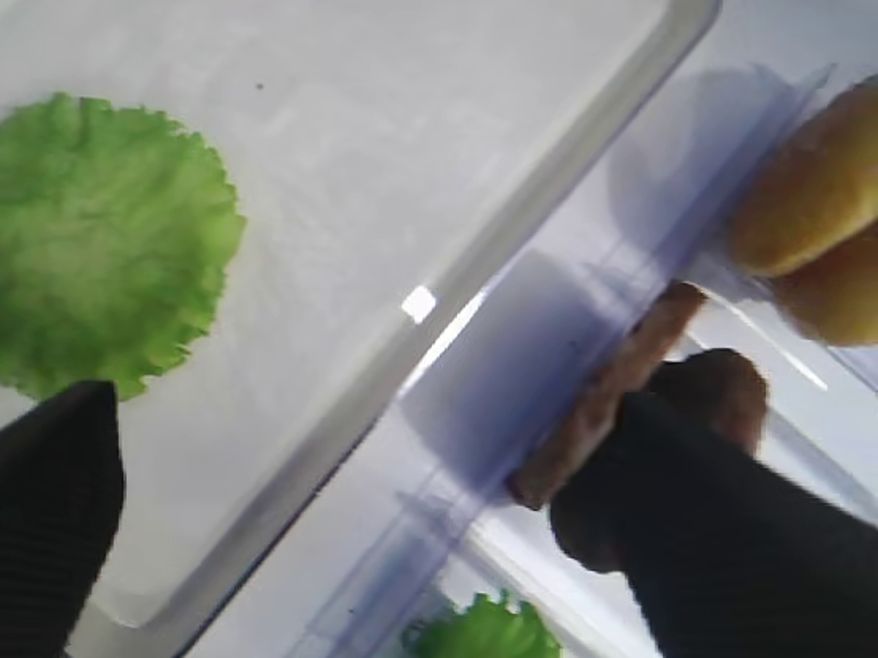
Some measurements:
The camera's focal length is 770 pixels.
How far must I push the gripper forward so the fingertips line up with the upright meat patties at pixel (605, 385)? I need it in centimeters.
Roughly 9.8 cm ahead of the tips.
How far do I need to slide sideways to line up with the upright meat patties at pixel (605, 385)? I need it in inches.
For the upright meat patties at pixel (605, 385): 2.7 in to the right.
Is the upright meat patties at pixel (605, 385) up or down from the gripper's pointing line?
For pointing at the upright meat patties at pixel (605, 385), the required vertical shift in gripper coordinates is down.
